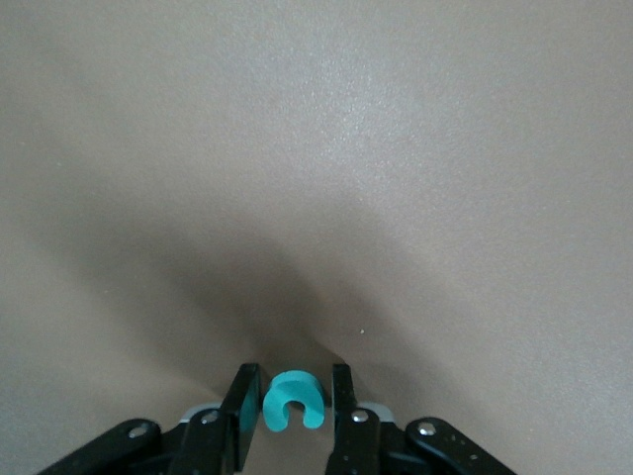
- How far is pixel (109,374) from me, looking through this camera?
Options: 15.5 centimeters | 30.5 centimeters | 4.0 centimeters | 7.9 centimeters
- 15.5 centimeters
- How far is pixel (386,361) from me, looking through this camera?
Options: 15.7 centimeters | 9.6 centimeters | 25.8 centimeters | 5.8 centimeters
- 15.7 centimeters
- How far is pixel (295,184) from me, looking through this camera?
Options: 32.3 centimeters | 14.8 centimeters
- 14.8 centimeters
